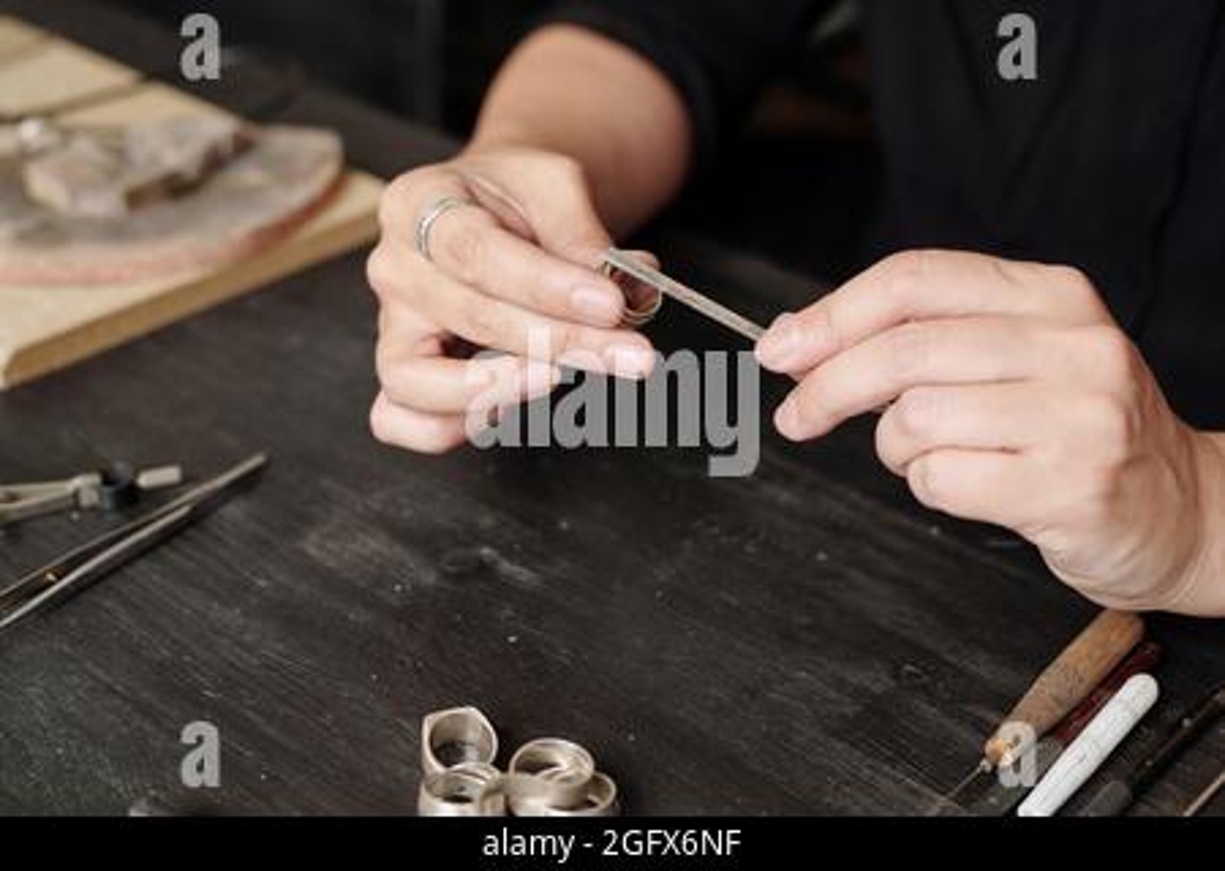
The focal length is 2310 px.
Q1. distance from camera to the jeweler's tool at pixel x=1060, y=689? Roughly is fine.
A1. 622 mm.

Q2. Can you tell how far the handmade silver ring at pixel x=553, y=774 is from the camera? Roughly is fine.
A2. 594 mm.

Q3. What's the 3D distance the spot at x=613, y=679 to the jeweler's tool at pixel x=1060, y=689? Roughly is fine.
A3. 121 mm.

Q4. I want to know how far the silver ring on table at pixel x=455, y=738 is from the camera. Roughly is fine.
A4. 610 mm.

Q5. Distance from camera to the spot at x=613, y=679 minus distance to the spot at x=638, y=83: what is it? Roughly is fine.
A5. -267 mm.

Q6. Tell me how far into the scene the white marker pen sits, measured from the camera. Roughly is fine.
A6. 601 mm.

